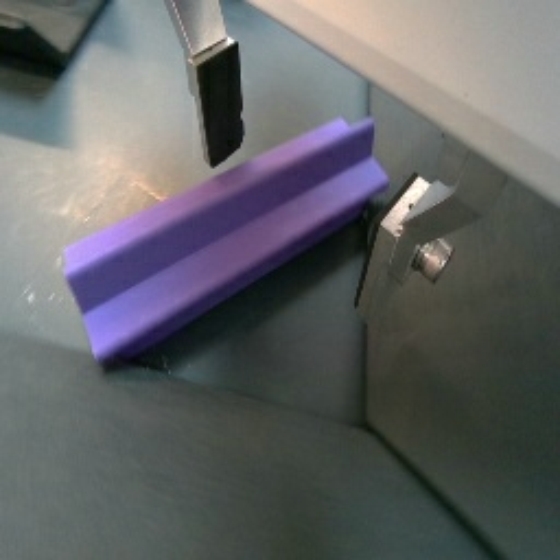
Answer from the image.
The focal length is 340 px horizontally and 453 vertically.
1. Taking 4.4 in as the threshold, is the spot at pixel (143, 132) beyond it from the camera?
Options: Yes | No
Yes
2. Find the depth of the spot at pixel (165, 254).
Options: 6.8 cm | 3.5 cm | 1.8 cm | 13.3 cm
13.3 cm
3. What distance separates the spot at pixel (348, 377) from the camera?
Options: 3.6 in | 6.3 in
6.3 in
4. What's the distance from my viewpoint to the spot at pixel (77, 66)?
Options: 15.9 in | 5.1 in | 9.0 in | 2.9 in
9.0 in
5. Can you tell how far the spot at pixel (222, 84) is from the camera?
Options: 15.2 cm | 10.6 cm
15.2 cm
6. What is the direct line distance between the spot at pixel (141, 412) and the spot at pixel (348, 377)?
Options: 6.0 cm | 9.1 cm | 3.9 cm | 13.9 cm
9.1 cm
